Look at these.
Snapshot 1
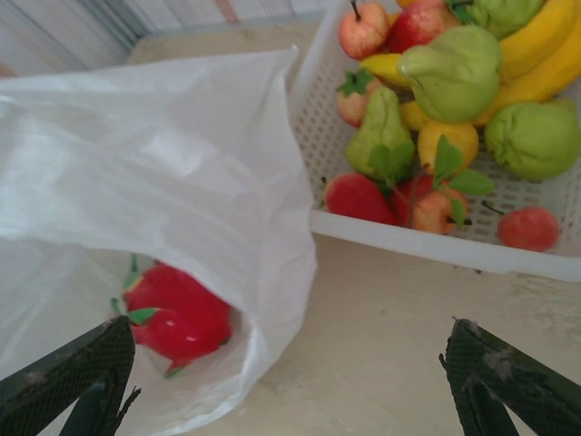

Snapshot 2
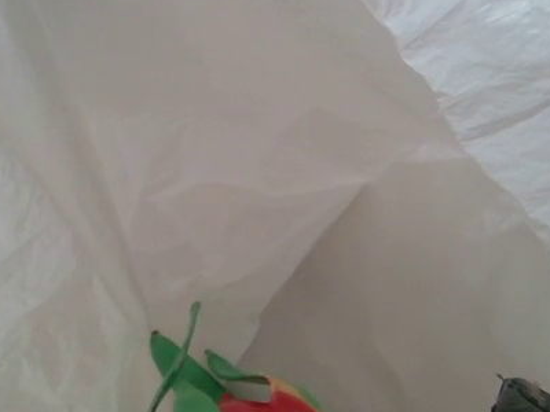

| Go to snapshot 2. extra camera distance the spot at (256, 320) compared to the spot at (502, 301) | 4.7 centimetres |
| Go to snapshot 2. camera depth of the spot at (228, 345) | 32.6 centimetres |
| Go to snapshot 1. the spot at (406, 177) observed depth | 33.0 centimetres |
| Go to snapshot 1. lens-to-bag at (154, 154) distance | 21.3 centimetres |
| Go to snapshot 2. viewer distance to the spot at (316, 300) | 31.8 centimetres |
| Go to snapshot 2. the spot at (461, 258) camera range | 30.7 centimetres |
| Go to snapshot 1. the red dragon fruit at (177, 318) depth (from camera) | 31.3 centimetres |
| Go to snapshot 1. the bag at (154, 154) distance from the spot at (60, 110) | 8.5 centimetres |
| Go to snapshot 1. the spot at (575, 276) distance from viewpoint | 19.0 centimetres |
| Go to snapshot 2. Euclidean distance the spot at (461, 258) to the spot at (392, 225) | 4.5 centimetres |
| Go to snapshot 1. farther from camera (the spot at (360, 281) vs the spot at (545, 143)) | the spot at (360, 281) |
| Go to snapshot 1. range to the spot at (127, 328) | 8.7 centimetres |
